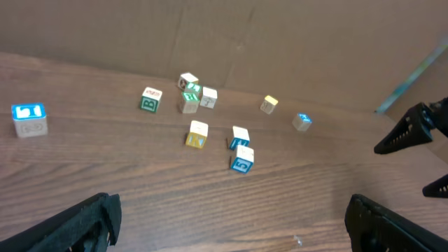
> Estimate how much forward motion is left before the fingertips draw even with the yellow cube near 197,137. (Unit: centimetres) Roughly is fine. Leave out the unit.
26
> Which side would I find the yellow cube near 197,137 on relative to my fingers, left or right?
left
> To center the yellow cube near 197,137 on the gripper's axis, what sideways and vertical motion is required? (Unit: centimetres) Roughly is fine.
left by 5, then down by 11
